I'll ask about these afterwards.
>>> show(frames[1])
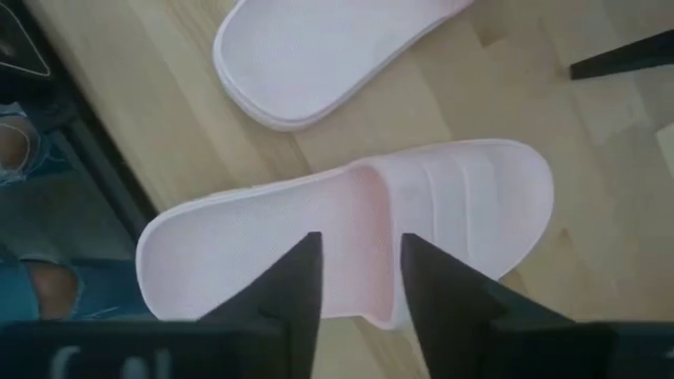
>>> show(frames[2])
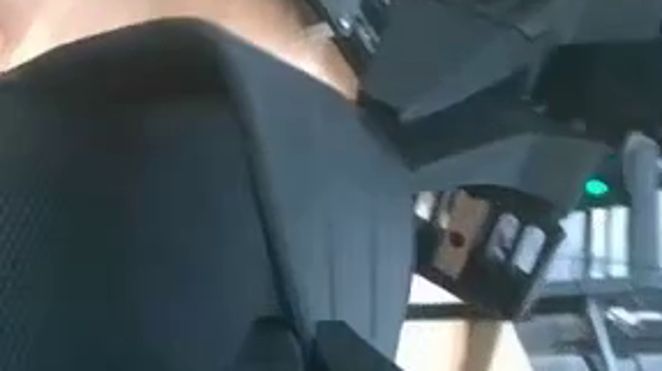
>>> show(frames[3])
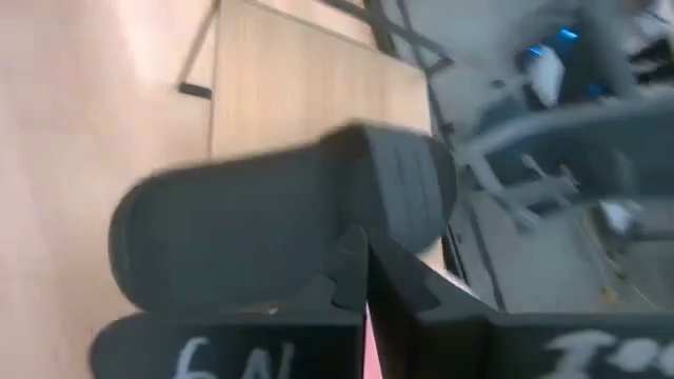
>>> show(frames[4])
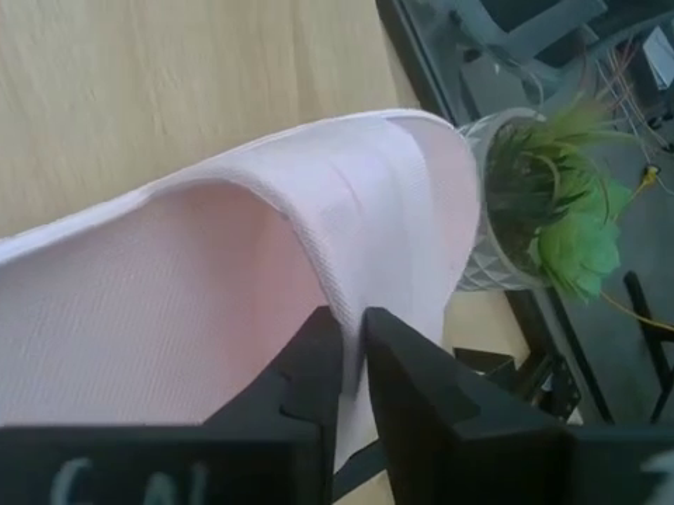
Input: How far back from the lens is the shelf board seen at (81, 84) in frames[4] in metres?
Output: 0.144 metres
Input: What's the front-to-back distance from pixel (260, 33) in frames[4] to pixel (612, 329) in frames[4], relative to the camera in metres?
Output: 2.348 metres
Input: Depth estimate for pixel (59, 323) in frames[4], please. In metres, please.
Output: 0.111 metres
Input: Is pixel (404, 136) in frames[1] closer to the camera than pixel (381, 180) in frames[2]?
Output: no
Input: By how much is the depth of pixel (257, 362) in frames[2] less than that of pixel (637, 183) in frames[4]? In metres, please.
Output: 2.730 metres
